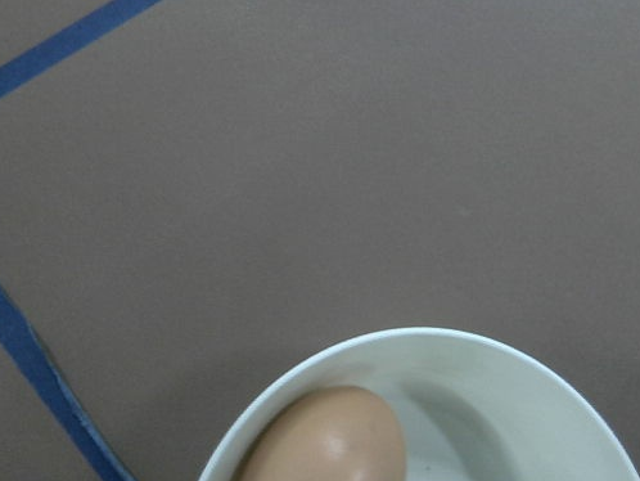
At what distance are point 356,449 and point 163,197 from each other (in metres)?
0.105

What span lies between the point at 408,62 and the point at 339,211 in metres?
0.066

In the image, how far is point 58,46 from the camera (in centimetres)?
21.5

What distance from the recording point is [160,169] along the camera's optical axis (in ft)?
0.681

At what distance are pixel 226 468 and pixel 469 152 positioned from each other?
137 mm

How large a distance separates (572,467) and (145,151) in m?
0.167

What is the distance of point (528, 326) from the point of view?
205 millimetres

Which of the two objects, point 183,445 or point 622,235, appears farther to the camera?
point 622,235

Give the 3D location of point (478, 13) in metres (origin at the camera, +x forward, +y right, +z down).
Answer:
(0.236, 0.064, -0.091)

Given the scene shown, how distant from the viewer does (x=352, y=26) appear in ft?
0.750

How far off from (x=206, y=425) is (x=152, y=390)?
0.020 metres

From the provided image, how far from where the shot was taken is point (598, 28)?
0.785 ft

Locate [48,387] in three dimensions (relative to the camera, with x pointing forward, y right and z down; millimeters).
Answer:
(187, -82, 45)

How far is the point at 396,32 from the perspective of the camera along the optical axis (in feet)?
0.754

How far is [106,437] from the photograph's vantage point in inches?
7.28

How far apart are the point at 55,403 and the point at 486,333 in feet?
0.456

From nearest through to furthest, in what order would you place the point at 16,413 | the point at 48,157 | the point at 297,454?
the point at 297,454, the point at 16,413, the point at 48,157

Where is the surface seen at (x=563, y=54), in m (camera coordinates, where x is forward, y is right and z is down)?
(0.234, 0.098, -0.075)

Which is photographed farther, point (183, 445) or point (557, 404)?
point (183, 445)

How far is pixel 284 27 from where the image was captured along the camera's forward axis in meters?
0.226

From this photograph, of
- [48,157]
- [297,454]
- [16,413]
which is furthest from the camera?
[48,157]

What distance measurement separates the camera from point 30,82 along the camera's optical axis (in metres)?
0.211

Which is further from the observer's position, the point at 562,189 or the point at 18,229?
the point at 562,189
